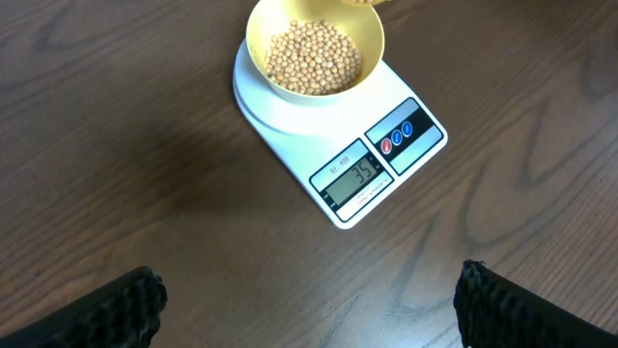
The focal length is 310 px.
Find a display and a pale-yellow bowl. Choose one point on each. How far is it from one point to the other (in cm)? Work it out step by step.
Display: pixel (357, 177), depth ≈ 30.5 cm
Pale-yellow bowl: pixel (354, 19), depth ≈ 29.8 cm
Gap across the image ≈ 15.0 cm
Depth gap = 30.5 - 29.8 = 0.7 cm
Straight-line distance = √(gap across the image² + depth gap²) = √(15.0² + 0.7²) = 15.0 cm
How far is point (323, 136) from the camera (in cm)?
30.9
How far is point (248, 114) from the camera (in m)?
0.312
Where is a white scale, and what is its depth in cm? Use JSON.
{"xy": [352, 145], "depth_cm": 30.9}
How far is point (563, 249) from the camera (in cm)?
31.3
